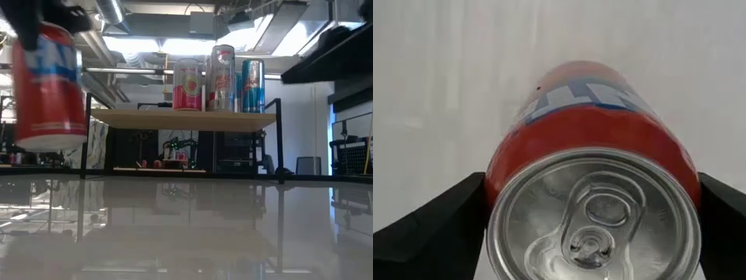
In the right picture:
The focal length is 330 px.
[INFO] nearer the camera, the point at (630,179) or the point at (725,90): The point at (630,179)
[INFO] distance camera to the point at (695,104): 0.255 m
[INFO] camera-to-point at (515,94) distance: 0.249 m
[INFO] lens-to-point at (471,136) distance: 0.254 m
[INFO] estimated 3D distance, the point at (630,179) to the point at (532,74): 0.179 m
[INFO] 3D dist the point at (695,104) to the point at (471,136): 0.173 m
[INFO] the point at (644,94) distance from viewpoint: 0.252 m
